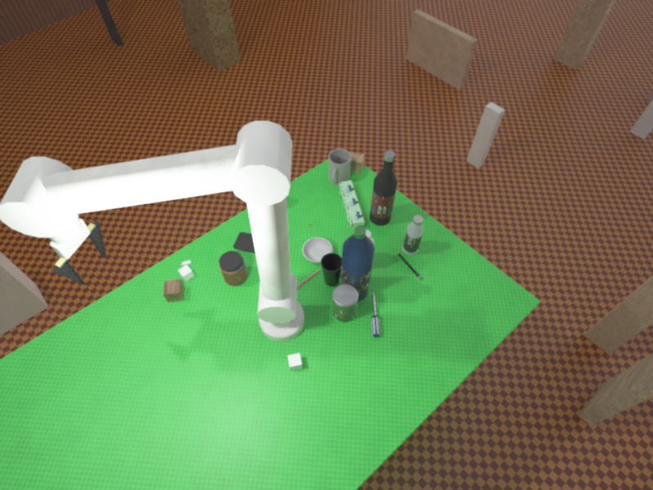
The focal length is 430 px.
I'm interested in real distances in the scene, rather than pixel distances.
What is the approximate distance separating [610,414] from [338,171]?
1.357 m

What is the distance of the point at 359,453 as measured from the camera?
1.105 metres

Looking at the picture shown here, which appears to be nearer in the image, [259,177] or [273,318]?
[259,177]

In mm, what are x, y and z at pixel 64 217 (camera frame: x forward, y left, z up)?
(804, 485, 51)

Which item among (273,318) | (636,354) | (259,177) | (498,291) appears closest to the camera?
(259,177)

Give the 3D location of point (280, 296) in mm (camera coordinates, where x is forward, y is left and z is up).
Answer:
(1116, 118, -133)

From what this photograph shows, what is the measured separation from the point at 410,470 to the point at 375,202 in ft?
3.416

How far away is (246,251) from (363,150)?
4.752 ft

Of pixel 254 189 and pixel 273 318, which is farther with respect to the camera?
pixel 273 318

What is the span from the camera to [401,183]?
2.521m

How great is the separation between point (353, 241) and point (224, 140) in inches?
73.46

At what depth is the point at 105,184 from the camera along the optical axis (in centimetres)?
76.4

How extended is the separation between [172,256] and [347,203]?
24.44 inches

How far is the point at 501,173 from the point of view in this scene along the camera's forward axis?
256.4 centimetres

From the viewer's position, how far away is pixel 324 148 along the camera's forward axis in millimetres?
2693

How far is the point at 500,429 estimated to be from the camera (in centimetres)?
174.8

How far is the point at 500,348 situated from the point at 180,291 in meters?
1.406

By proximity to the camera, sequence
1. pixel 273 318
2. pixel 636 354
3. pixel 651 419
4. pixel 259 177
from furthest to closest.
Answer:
pixel 636 354 → pixel 651 419 → pixel 273 318 → pixel 259 177

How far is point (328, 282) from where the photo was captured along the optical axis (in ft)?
4.462

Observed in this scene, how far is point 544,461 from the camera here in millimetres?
1681

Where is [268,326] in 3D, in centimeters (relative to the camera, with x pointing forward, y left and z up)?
(126.9, 16.8, -23.7)

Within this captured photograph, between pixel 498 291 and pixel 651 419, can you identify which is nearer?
pixel 498 291

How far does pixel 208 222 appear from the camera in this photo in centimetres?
235.9
